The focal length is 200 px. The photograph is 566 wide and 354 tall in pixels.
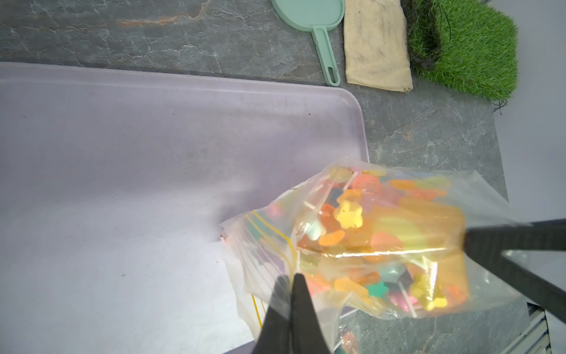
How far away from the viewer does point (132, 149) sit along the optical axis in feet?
0.606

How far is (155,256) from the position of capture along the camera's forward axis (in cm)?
18.2

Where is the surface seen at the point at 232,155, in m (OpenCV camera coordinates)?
(-0.057, -0.019, 0.219)

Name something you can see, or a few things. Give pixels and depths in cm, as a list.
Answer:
- beige cloth [376,46]: 32.2 cm

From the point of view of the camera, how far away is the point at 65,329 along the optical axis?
156 mm

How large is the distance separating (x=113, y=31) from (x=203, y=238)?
0.680 feet

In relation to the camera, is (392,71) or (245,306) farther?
(392,71)

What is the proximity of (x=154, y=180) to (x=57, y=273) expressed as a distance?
9.4cm

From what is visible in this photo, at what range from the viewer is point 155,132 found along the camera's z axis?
19.3 cm

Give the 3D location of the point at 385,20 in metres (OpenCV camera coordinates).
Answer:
(0.167, -0.239, 0.330)

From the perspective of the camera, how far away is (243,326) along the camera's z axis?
8.01 inches

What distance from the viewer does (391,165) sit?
31.3 centimetres

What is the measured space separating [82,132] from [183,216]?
0.108 m

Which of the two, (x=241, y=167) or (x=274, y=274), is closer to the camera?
(x=274, y=274)

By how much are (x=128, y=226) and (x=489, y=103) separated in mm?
698

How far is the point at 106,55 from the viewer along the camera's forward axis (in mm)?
187

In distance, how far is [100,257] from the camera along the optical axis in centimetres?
16.8

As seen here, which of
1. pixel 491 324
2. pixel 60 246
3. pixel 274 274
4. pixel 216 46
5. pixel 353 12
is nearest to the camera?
pixel 274 274
